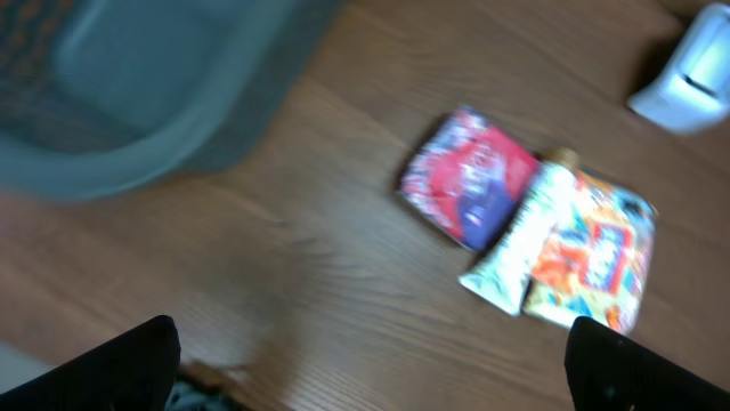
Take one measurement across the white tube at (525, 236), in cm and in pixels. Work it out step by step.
Physical span ≈ 20.9 cm
Edges: (487, 299), (576, 154)
Apparent span = sqrt((576 - 487)^2 + (299 - 154)^2) = 170 px
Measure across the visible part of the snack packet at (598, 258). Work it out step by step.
Physical span ≈ 12.4 cm
Edges: (548, 240), (646, 275)
Apparent span = sqrt((646 - 548)^2 + (275 - 240)^2) = 104 px
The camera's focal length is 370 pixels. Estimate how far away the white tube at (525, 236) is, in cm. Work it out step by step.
Distance from the camera = focal length * physical span / apparent span = 370 * 20.9 / 170 = 45.5 cm
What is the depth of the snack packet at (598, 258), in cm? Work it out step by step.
Distance from the camera = focal length * physical span / apparent span = 370 * 12.4 / 104 = 44.1 cm
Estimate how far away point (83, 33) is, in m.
0.395
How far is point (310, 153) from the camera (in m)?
0.450
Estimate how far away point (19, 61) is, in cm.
34.5
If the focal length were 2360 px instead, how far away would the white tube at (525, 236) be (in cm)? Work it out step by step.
Distance from the camera = focal length * physical span / apparent span = 2360 * 20.9 / 170 = 290.1 cm
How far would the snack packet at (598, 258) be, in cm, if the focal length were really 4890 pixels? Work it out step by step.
Distance from the camera = focal length * physical span / apparent span = 4890 * 12.4 / 104 = 583.0 cm
